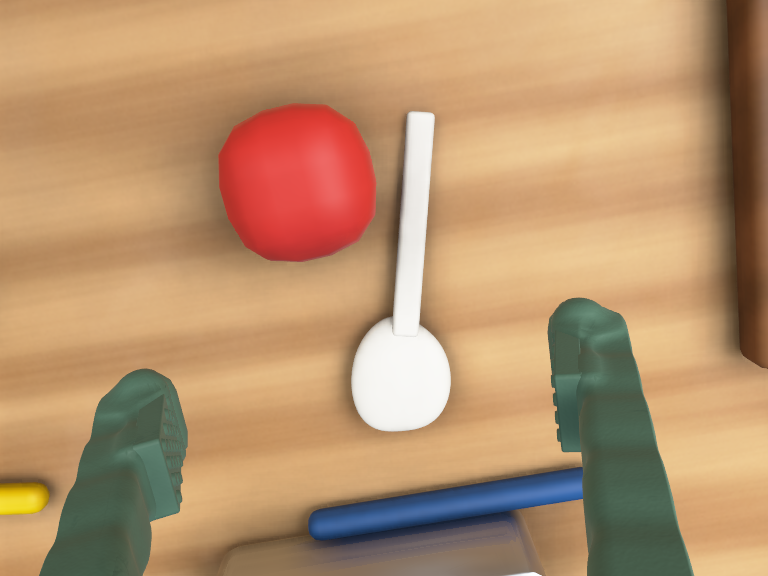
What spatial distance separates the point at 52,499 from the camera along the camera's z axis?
29.0cm

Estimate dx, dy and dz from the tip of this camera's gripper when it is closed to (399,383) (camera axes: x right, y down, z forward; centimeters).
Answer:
(1.1, 1.6, 9.2)

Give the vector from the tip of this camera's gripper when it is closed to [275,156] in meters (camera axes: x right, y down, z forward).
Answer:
(-0.030, -0.066, 0.035)

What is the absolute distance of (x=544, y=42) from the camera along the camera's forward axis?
0.245 meters

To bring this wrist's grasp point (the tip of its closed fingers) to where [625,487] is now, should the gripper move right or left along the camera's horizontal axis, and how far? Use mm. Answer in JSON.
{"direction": "right", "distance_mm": 40}

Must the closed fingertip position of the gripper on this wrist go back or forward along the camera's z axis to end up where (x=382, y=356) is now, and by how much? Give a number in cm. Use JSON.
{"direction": "forward", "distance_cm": 9.1}

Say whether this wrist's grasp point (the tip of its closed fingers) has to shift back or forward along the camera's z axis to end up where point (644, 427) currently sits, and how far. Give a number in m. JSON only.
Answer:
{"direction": "back", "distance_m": 0.063}

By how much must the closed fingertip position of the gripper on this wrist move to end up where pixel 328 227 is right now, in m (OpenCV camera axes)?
(-0.013, -0.043, 0.043)

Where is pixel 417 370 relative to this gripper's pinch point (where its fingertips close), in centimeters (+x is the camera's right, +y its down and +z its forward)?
(1.9, 1.1, 9.2)

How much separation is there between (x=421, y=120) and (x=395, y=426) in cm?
12.5

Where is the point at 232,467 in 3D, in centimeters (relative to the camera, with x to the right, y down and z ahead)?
(-6.8, 8.0, 28.7)

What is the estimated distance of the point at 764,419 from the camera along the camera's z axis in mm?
285

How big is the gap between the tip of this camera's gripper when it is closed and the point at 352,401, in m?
0.112

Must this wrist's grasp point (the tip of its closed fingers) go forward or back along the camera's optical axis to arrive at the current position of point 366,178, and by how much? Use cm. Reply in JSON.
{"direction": "forward", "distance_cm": 4.7}

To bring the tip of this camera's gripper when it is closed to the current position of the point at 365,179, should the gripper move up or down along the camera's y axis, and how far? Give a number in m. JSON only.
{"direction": "up", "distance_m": 0.060}

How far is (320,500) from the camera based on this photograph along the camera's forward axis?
292 millimetres

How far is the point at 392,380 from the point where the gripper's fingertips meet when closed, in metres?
0.093

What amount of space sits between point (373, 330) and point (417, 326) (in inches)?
0.72

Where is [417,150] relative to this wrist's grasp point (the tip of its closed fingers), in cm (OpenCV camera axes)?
(1.8, -7.7, 7.8)

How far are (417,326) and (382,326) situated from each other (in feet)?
0.047
